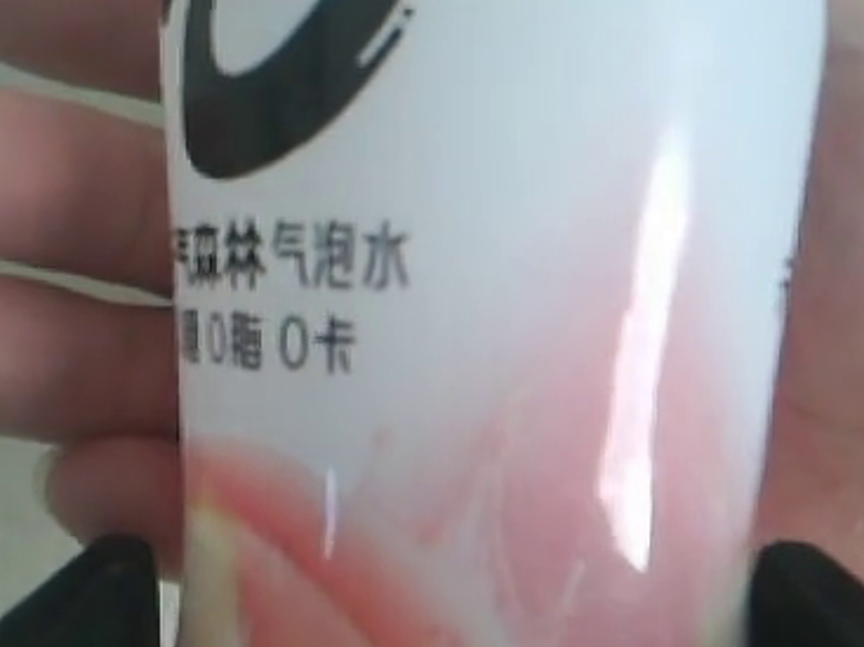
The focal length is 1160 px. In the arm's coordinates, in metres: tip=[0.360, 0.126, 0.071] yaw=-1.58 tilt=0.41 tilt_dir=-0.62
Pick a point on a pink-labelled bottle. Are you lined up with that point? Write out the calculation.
Pink-labelled bottle: at (493, 43)
Where the gripper would land: (445, 609)
Error right in the picture: about -0.006 m (measured parallel to the ground, though from here the point appears right of the landing spot)
Error up in the picture: about 0.052 m
Picture right, in the arm's axes = (cos(yaw), sin(yaw)) = (cos(-1.58), sin(-1.58)) = (-0.009, -1.000)
Picture up, in the arm's axes = (-sin(yaw), cos(yaw)) = (1.000, -0.009)
Move = error right * picture right + error up * picture up = -0.006 * (-0.009, -1.000) + 0.052 * (1.000, -0.009) = (0.052, 0.006) m
Target = tip + move = (0.360, 0.126) + (0.052, 0.006) = (0.412, 0.132) m
Length of the move = sqrt(0.052^2 + 0.006^2) = 0.052 m
Lined up (within 0.02 m)? 0.052 >= 0.02, so no
